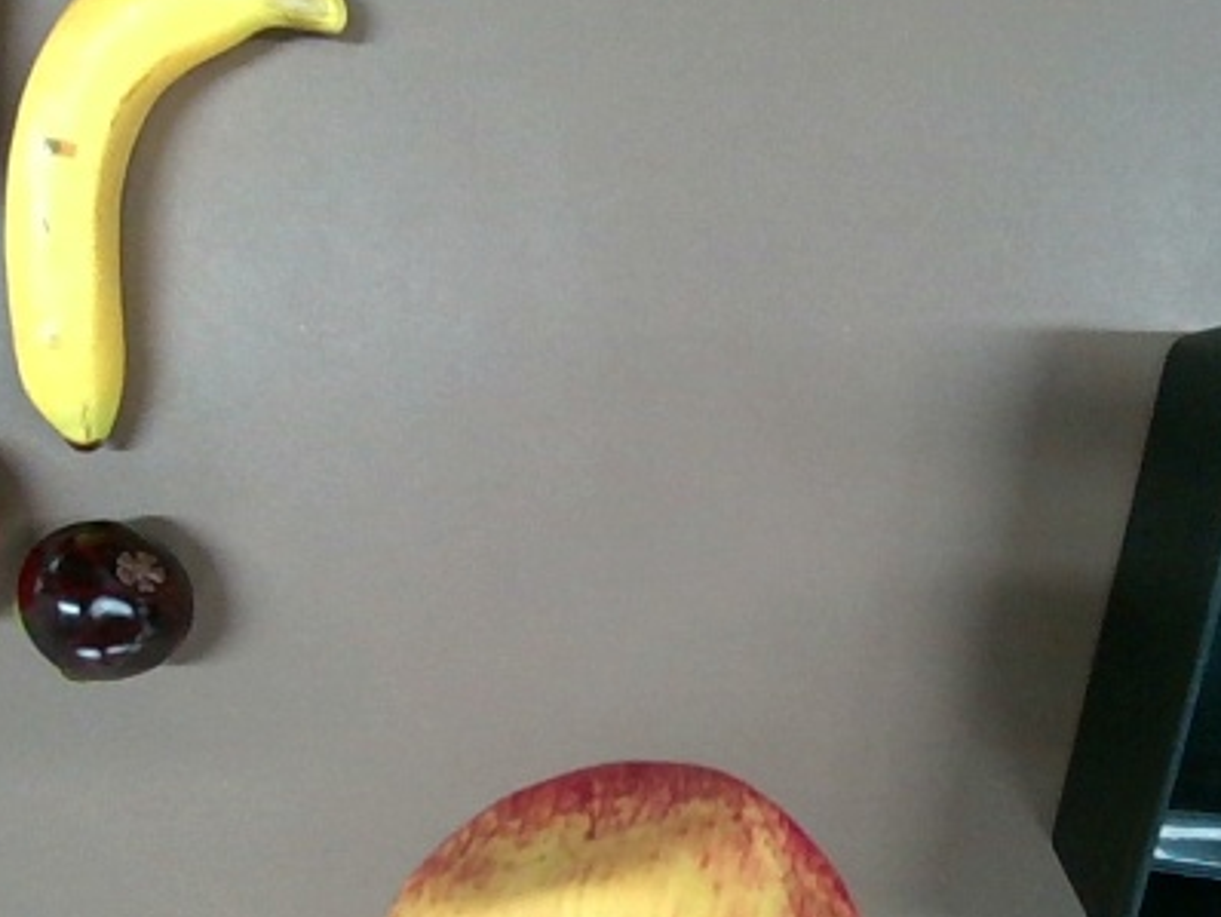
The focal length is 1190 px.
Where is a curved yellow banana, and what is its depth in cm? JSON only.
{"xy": [167, 10], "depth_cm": 40.1}
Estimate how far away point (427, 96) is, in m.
0.439
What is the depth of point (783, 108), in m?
0.440
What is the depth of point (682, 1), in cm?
43.2
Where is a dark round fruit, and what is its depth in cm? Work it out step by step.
Location: (99, 593)
Edge pixels: (104, 522), (104, 679)
Apparent size = 679 - 522 = 157 px
True size ≈ 5.8 cm
Depth = focal length · true size / apparent size = 1190 · 5.8 / 157 = 44.0 cm
